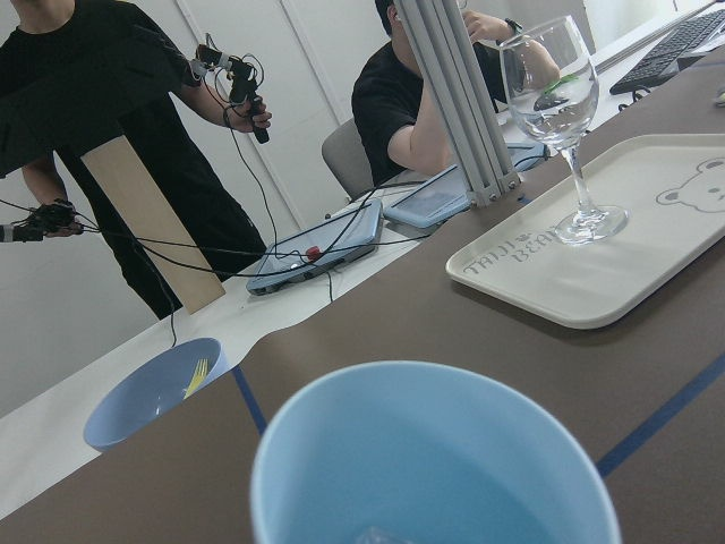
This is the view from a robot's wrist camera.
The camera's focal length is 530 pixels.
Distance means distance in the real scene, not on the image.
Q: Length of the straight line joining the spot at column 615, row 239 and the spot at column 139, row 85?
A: 92.1cm
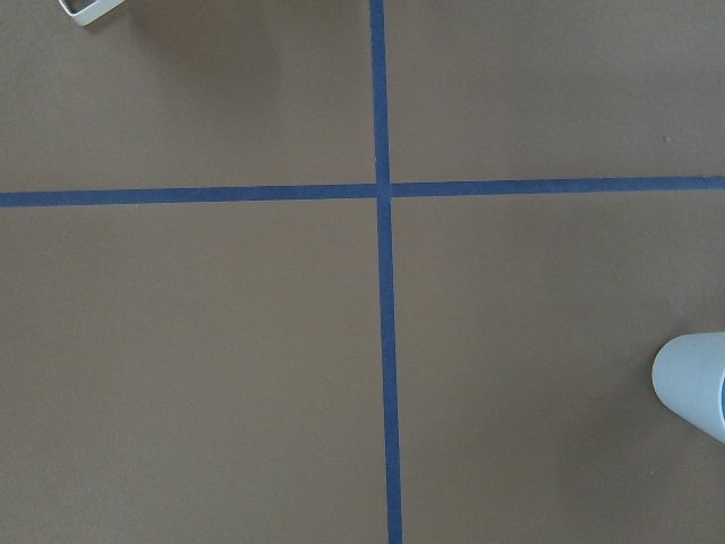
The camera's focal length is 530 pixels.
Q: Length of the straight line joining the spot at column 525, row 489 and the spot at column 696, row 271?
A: 19.9cm
